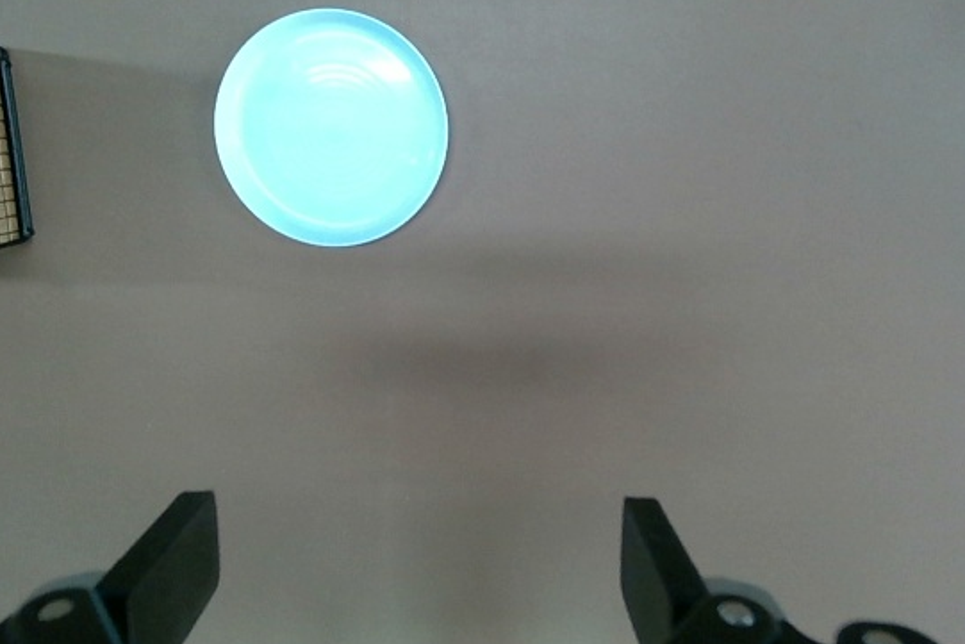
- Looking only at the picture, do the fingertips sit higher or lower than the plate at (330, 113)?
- lower
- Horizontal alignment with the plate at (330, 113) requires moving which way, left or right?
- left
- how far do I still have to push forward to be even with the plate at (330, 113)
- about 41.4 cm
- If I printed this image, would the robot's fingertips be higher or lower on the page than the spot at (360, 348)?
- lower
